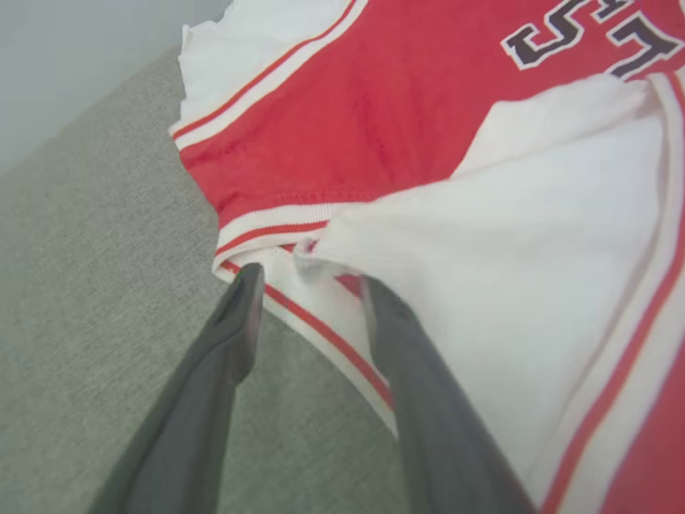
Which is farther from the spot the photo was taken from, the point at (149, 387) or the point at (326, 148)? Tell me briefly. The point at (326, 148).
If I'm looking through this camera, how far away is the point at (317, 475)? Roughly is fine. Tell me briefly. Depth: 11 cm.
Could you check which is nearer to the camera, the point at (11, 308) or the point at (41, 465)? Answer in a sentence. The nearer one is the point at (41, 465).
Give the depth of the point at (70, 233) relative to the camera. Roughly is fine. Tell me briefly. Roughly 19 cm from the viewpoint.
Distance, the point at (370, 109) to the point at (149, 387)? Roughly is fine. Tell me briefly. Just about 16 cm.
